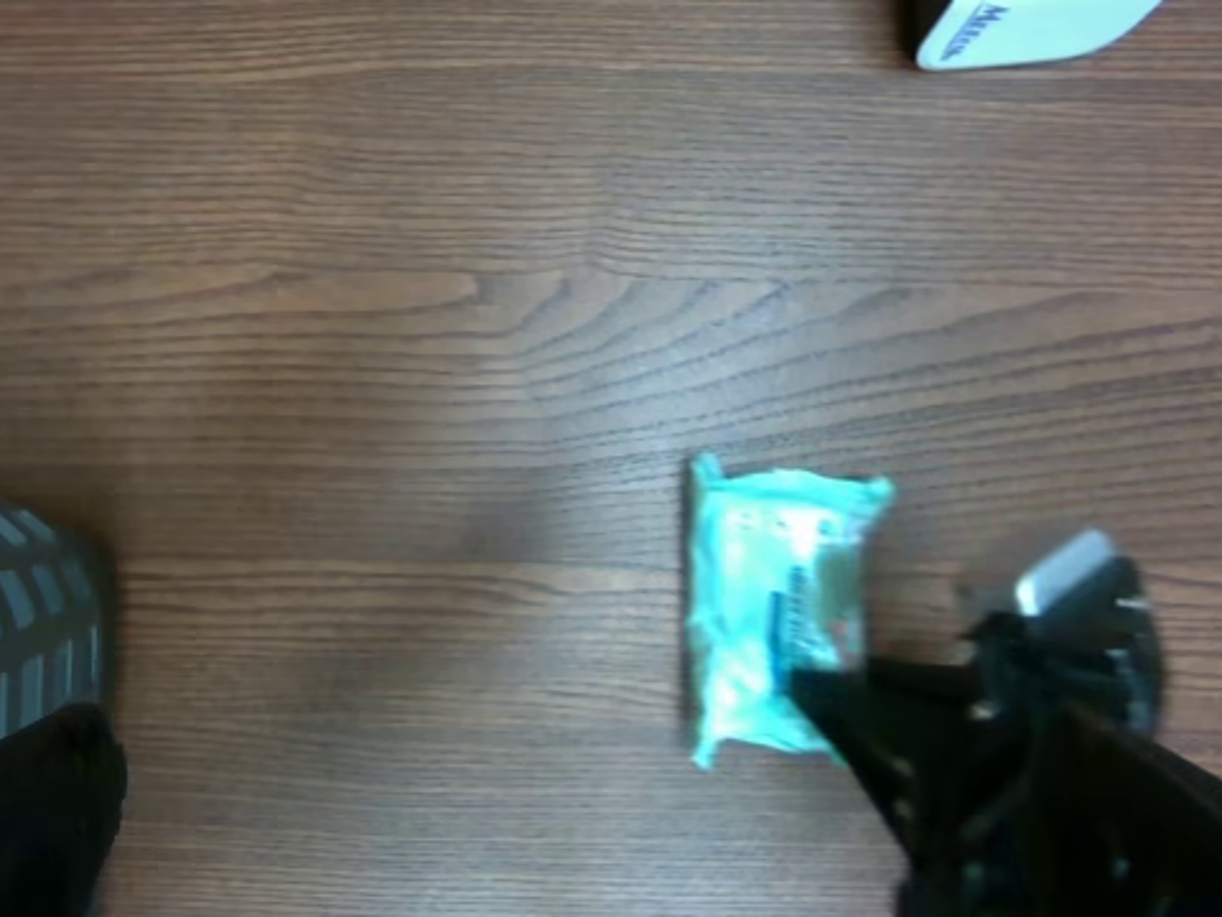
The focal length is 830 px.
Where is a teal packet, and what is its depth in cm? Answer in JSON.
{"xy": [780, 520], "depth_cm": 33.2}
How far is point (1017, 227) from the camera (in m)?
0.36
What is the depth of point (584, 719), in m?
0.36
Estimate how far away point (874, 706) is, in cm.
29.2
